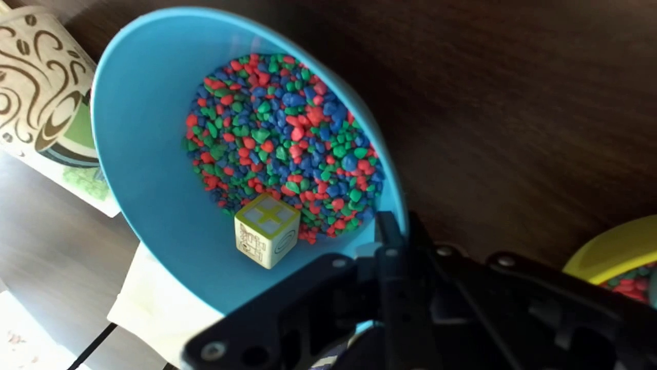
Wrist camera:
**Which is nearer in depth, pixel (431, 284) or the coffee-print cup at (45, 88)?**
pixel (431, 284)

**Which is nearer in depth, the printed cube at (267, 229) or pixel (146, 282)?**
the printed cube at (267, 229)

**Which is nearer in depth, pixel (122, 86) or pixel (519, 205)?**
pixel (122, 86)

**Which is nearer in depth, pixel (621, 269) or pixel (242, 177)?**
pixel (621, 269)

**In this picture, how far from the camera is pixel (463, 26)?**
7.6 inches

